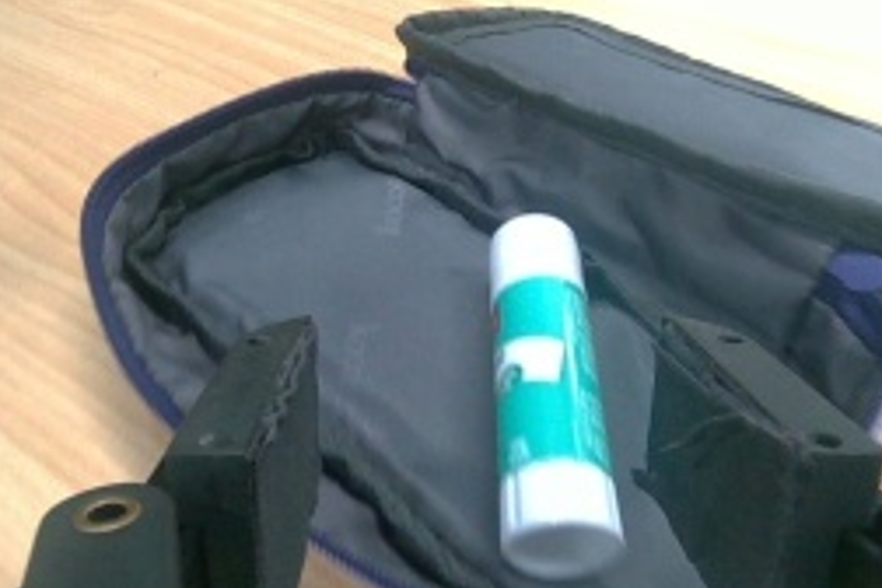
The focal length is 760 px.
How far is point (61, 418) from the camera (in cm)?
22.0
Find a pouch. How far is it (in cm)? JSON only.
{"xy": [295, 246], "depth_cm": 24.6}
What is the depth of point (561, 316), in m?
0.19
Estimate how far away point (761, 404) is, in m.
0.08
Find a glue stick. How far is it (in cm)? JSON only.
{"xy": [547, 404], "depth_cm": 17.0}
